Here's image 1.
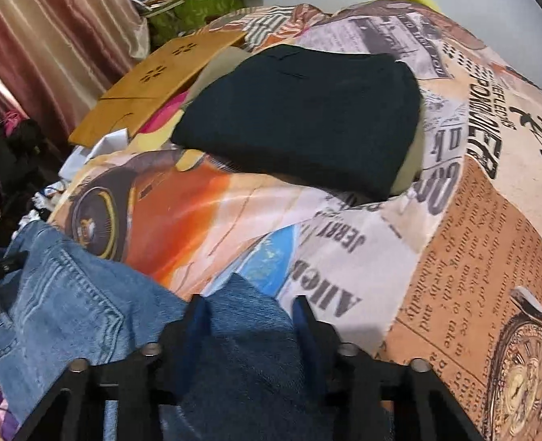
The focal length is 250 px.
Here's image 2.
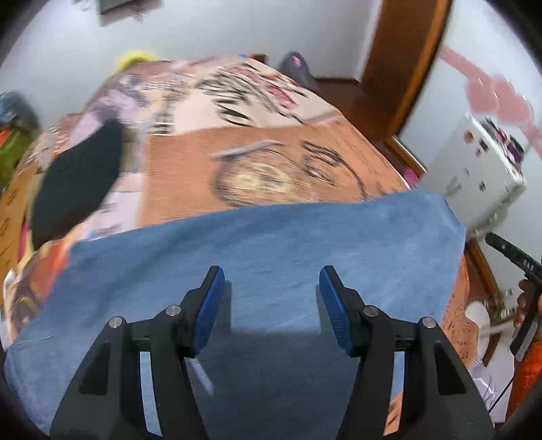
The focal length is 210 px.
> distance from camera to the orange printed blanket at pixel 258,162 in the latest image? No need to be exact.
27 cm
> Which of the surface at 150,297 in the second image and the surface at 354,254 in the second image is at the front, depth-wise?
the surface at 150,297 in the second image
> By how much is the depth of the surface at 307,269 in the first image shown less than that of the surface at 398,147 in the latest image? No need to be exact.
102 cm
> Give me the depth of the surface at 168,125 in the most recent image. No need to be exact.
29 cm
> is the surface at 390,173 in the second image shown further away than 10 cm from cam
yes
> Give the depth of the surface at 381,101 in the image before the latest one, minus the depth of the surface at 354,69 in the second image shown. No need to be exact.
-152 cm
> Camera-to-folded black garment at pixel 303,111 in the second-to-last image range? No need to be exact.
21 cm
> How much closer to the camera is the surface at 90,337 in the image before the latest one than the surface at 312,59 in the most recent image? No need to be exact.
135 cm
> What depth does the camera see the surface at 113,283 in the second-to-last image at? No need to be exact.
14 cm
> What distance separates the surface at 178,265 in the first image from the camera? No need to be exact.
18 cm
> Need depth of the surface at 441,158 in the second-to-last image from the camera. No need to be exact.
17 cm
